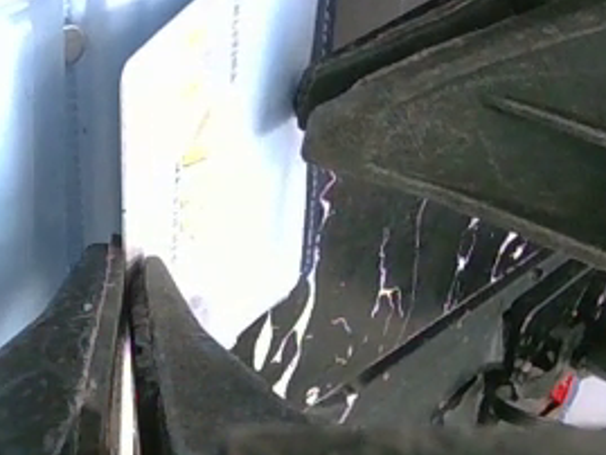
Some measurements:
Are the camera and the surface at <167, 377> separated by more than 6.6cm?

Yes.

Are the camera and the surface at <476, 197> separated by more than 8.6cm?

Yes.

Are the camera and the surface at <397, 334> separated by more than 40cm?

No.

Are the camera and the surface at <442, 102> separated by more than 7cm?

Yes.

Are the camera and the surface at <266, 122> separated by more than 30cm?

No.

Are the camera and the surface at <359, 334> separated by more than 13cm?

Yes.

